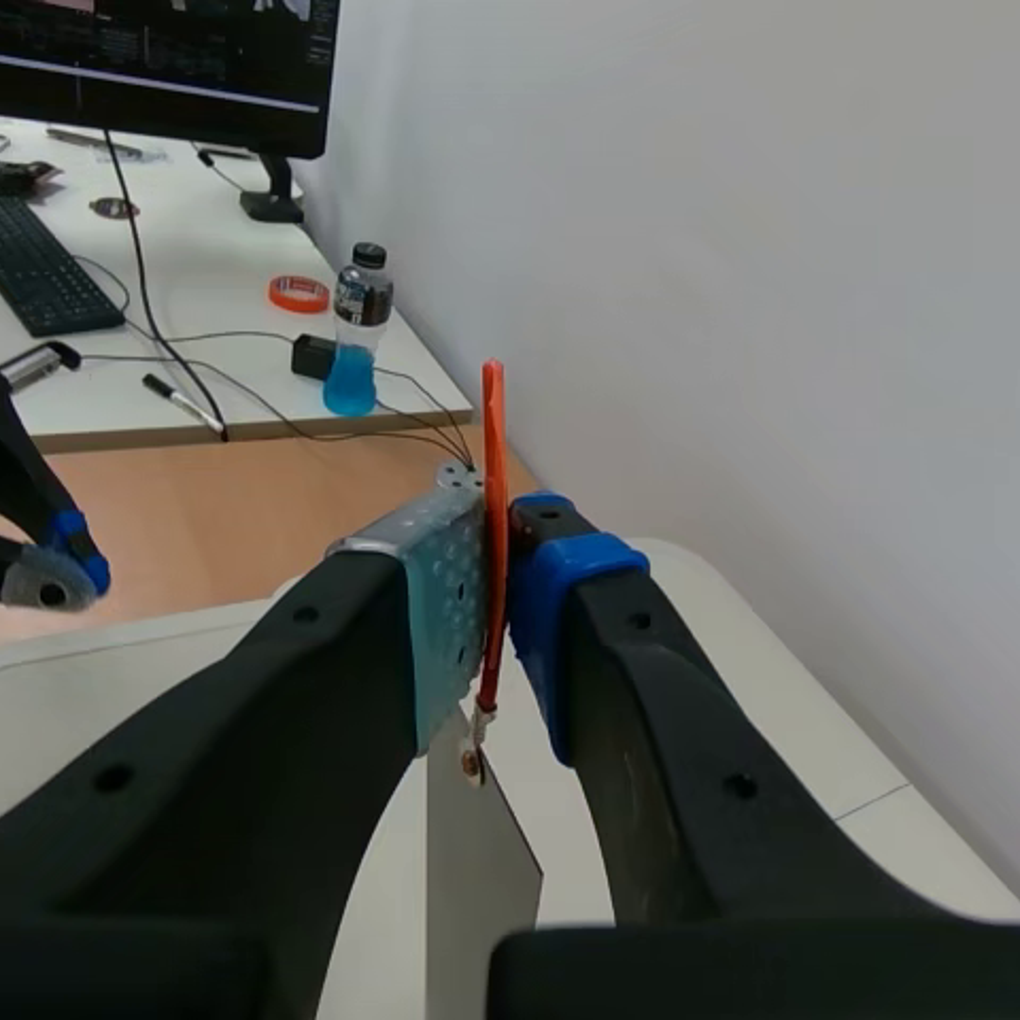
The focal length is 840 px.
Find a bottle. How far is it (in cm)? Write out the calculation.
Location: (364, 296)
Opposite edges: (344, 415), (372, 245)
Apparent size = √((372 − 344)² + (415 − 245)²) = 172 px
Actual size ≈ 22.1 cm
Distance = focal length × actual size ÷ apparent size = 840 × 22.1 ÷ 172 = 107.9 cm
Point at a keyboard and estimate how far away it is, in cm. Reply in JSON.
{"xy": [39, 277], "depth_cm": 109.7}
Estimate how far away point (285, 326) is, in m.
1.206
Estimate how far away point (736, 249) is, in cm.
78.5
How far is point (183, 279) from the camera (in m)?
1.228
